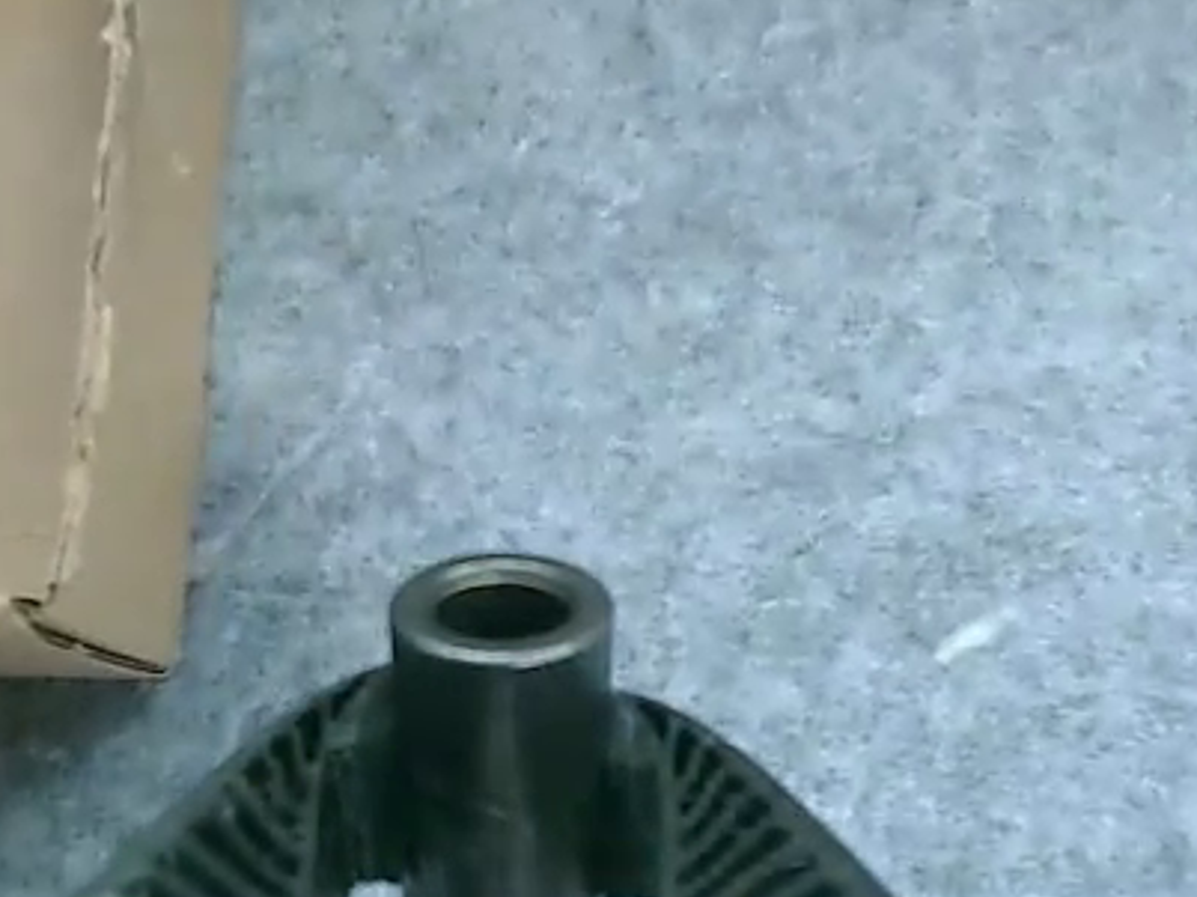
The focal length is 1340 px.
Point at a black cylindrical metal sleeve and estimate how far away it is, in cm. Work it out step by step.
Position in the image: (501, 695)
Endpoints: (396, 785), (602, 772)
Span in the image = sqrt((602 - 396)**2 + (785 - 772)**2) = 206 px
Physical span ~ 1.8 cm
Distance from the camera = focal length * physical span / span in the image = 1340 * 1.8 / 206 = 11.7 cm
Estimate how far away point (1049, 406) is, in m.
0.21
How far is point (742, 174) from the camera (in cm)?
21.9
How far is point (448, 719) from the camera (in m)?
0.11
